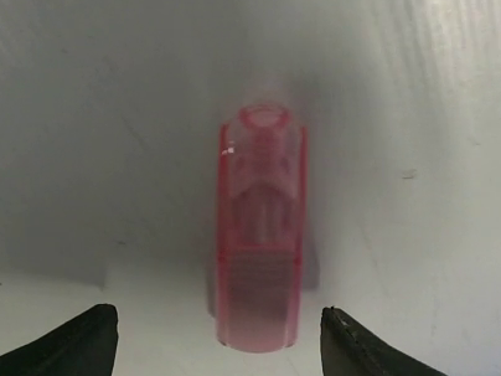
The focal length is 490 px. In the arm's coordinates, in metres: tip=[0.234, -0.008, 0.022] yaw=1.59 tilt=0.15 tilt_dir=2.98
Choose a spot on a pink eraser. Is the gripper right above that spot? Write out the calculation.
Pink eraser: at (261, 200)
Where the gripper would land: (216, 295)
Error right in the image ≈ 0.013 m
Error up in the image ≈ 0.038 m
Image right, in the arm's axes = (cos(yaw), sin(yaw)) = (cos(1.59), sin(1.59)) = (-0.019, 1.000)
Image up, in the arm's axes = (-sin(yaw), cos(yaw)) = (-1.000, -0.019)
Move = error right × image right + error up × image up = 0.013 × (-0.019, 1.000) + 0.038 × (-1.000, -0.019) = (-0.038, 0.012) m
New position = tip + move = (0.234, -0.008) + (-0.038, 0.012) = (0.196, 0.004) m
Length of the move = √((-0.038)² + 0.012²) = 0.040 m
Lined up (within 0.02 m)? 0.040 ≥ 0.02, so no
